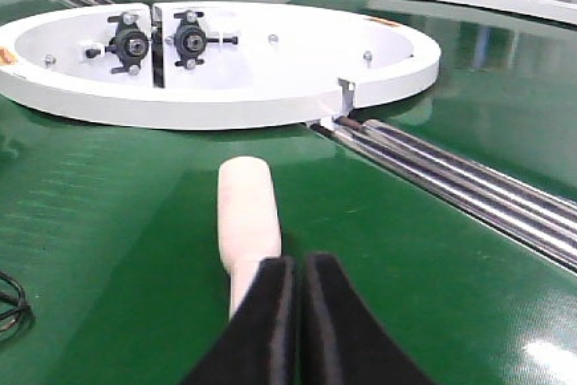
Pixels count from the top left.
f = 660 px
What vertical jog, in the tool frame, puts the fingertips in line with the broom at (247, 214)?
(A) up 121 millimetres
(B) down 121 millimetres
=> (B)
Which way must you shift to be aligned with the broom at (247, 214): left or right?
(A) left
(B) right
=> (A)
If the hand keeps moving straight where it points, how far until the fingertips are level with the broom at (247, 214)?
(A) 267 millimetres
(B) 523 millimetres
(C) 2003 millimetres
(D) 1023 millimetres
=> (A)
